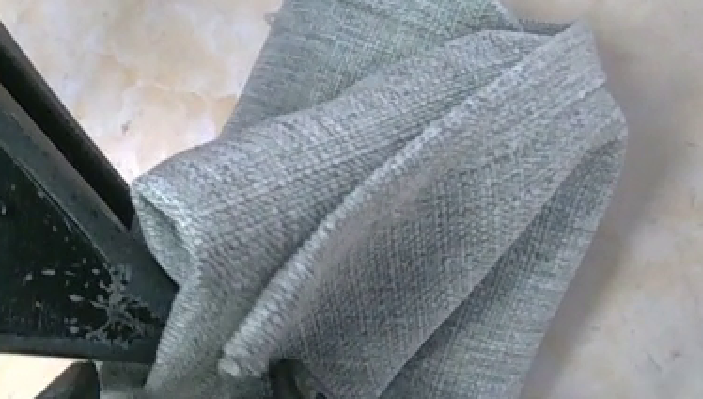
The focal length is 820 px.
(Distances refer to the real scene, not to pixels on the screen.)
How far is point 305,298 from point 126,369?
0.036 metres

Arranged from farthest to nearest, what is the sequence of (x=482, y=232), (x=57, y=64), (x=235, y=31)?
(x=57, y=64), (x=235, y=31), (x=482, y=232)

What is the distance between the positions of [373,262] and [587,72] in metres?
0.051

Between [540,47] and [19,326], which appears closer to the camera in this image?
[19,326]

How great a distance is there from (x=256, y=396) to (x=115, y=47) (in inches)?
5.74

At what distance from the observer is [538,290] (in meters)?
0.157

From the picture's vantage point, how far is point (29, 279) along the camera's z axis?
11.6cm

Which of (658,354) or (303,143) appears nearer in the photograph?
(303,143)

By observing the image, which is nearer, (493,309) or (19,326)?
(19,326)

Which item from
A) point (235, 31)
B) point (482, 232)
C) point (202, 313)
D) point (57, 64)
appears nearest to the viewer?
point (202, 313)

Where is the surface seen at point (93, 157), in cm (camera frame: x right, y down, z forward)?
(-4.4, -0.7, 13.4)

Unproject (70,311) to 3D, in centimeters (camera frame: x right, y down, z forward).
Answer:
(-4.3, 1.7, 11.9)

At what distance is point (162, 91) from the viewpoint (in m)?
0.229

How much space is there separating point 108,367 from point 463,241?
0.212ft

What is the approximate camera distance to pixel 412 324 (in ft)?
0.477

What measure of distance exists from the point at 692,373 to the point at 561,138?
1.90 inches

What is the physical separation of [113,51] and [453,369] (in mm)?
146

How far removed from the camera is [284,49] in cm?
17.6

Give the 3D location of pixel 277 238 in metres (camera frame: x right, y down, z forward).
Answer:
(-0.011, 0.006, 0.117)

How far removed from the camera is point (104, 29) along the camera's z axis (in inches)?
9.69

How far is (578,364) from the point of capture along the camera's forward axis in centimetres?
16.2

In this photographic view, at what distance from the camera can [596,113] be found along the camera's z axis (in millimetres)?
151

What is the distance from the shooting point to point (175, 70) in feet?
0.748
